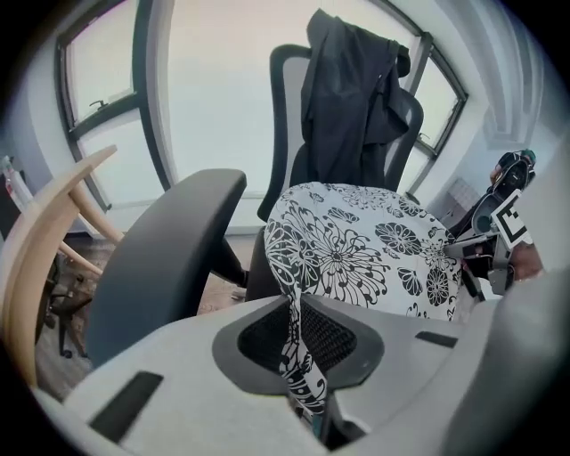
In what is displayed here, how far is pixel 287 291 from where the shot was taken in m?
0.107

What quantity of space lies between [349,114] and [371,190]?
19.1 cm

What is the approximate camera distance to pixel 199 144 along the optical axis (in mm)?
626

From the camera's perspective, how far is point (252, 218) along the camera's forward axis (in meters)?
1.012

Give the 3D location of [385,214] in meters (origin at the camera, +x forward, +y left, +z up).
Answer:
(0.222, -0.187, 0.027)

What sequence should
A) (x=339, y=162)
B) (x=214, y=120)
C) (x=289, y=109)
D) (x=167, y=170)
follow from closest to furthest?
(x=289, y=109) < (x=339, y=162) < (x=214, y=120) < (x=167, y=170)

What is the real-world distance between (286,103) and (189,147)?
28.55 inches

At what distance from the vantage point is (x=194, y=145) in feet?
2.041

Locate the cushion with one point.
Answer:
(365, 250)

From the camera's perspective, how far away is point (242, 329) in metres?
0.062

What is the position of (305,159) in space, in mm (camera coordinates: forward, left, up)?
(297, -44, 163)

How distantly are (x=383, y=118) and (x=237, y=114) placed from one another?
2.227 ft

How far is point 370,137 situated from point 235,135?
2.263ft

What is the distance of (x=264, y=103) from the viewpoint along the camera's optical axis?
549mm

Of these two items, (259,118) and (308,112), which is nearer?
(308,112)

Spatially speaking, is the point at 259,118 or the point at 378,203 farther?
the point at 259,118

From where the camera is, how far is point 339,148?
281 millimetres

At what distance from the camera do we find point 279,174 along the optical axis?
0.995 ft
